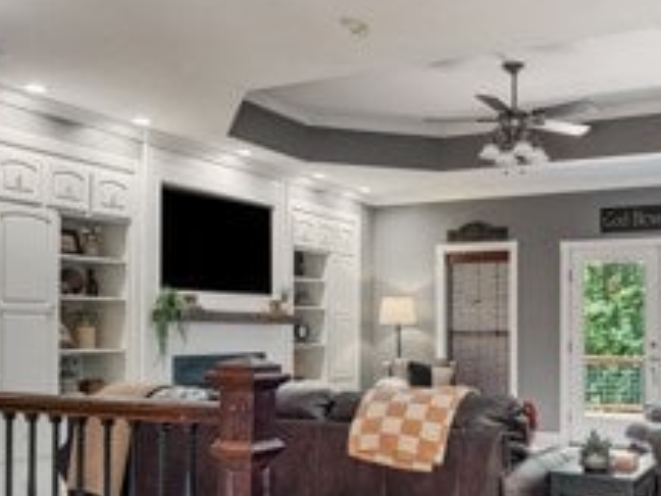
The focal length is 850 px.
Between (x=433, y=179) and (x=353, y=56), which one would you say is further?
(x=433, y=179)

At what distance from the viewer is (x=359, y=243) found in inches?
366

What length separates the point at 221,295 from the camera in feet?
23.2

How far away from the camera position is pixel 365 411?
3.40 meters

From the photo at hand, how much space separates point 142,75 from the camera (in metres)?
5.36

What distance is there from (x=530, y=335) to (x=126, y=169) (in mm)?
4267

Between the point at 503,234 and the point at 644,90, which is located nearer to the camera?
the point at 644,90

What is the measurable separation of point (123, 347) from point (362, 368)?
11.6 ft

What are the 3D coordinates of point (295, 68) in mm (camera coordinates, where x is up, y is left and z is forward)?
(1032, 177, 5253)

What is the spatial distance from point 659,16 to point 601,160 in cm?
318

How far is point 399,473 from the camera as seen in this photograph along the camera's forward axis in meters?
3.30

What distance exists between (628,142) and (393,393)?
4.38 metres

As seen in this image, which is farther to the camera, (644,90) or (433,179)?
(433,179)

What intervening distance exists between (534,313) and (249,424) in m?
6.72

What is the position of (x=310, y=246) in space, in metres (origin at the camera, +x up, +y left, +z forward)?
(-0.01, 0.16, 8.43)

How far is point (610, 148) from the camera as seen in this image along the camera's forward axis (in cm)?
697

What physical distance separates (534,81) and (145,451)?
3889mm

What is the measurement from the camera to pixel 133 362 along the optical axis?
621 centimetres

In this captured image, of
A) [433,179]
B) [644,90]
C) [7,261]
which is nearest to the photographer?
[7,261]

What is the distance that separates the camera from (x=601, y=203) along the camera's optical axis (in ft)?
26.9

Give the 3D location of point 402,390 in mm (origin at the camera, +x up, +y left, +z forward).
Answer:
(-586, -301, 3412)

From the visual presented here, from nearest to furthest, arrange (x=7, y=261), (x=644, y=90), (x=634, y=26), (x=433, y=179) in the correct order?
(x=634, y=26) → (x=7, y=261) → (x=644, y=90) → (x=433, y=179)

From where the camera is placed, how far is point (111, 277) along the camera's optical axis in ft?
20.9
